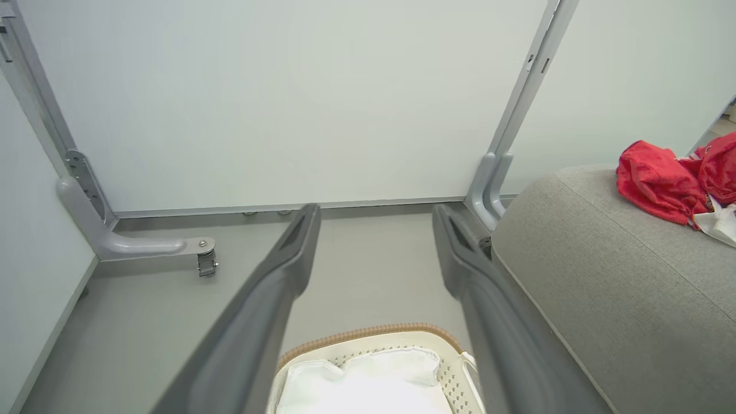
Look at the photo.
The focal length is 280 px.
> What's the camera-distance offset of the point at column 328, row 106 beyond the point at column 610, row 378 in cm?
about 19.7cm
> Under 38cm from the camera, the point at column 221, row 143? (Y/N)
N
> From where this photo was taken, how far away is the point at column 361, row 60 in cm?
about 57.0cm
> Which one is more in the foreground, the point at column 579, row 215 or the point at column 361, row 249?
the point at column 579, row 215
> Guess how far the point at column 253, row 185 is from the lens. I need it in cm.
about 67.4cm
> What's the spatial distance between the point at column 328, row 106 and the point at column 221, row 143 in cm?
about 24.2cm
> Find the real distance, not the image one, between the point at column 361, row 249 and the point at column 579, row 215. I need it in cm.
about 48.3cm
